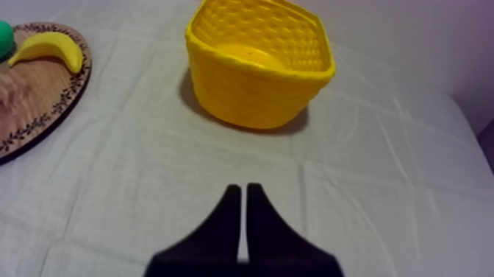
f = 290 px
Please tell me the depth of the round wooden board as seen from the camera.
11.2 inches
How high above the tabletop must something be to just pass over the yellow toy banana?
1.6 inches
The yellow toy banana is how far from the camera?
12.1 inches
